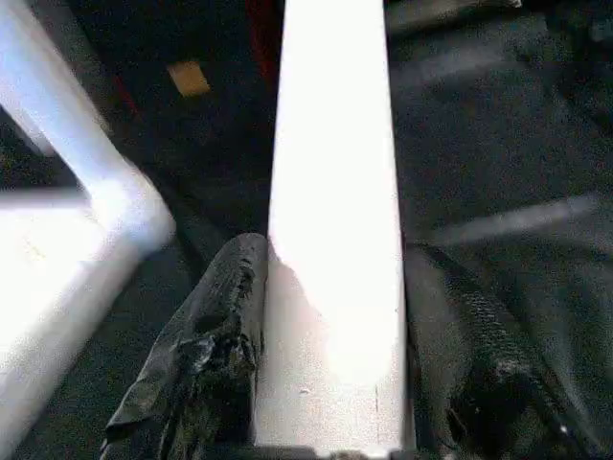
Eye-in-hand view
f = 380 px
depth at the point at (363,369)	3.5 inches
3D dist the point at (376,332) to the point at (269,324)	1.1 inches
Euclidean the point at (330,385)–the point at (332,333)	0.5 inches
